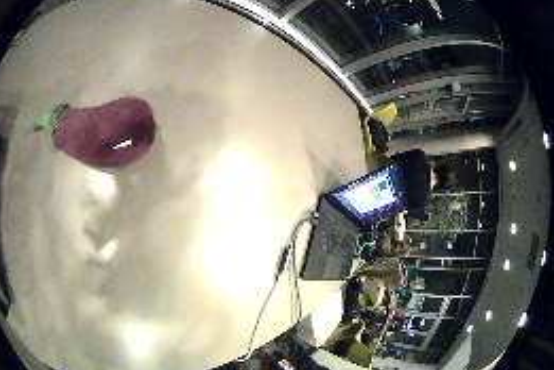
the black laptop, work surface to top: 19.9 centimetres
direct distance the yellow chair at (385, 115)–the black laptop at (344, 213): 190.3 centimetres
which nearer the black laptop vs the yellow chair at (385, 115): the black laptop
